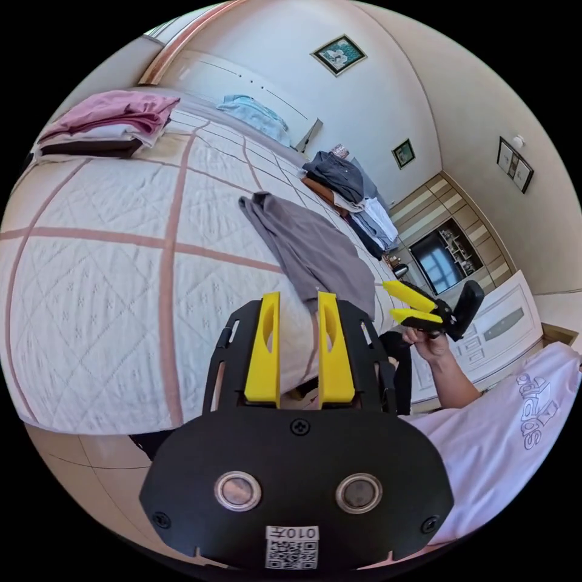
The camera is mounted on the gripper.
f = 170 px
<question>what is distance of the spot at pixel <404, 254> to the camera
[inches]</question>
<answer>136</answer>
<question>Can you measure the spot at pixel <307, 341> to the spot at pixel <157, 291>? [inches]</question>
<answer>7</answer>
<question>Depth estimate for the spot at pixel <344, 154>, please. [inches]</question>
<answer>72</answer>
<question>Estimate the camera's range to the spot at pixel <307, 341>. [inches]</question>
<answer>9</answer>
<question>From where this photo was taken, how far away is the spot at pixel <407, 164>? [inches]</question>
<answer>91</answer>
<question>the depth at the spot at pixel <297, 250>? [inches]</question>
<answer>11</answer>
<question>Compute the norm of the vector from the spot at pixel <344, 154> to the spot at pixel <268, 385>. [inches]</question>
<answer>110</answer>
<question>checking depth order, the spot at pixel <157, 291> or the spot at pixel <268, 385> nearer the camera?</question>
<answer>spot at pixel <268, 385></answer>
